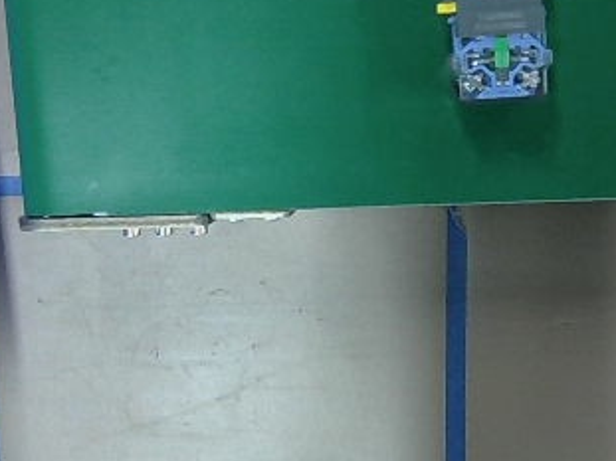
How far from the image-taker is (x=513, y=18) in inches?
13.54

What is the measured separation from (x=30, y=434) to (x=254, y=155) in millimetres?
204

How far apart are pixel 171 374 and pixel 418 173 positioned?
174mm

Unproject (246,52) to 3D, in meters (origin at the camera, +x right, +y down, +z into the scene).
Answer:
(-0.024, -0.072, 0.374)

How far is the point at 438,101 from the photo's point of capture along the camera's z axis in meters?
0.370

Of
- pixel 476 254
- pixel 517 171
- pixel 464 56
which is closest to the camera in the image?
pixel 464 56

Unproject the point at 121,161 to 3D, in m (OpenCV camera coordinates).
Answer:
(-0.076, -0.028, 0.382)

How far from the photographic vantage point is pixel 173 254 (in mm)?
456

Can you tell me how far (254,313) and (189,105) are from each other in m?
0.123

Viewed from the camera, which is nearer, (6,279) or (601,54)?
(601,54)

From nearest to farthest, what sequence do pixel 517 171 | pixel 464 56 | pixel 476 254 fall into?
pixel 464 56 < pixel 517 171 < pixel 476 254

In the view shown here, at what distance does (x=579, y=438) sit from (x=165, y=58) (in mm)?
271

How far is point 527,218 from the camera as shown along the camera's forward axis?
441mm

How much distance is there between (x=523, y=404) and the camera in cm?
45.2

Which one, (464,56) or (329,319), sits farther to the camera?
(329,319)

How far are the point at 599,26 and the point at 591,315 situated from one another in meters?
0.150

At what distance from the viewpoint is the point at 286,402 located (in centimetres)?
46.1

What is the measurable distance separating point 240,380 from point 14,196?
0.143 metres

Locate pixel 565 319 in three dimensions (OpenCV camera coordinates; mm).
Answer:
(127, 44, 446)

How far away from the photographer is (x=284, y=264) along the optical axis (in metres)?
0.453

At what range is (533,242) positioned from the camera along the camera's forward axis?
442 mm

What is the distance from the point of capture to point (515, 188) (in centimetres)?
37.1

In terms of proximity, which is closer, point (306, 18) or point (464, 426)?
point (306, 18)
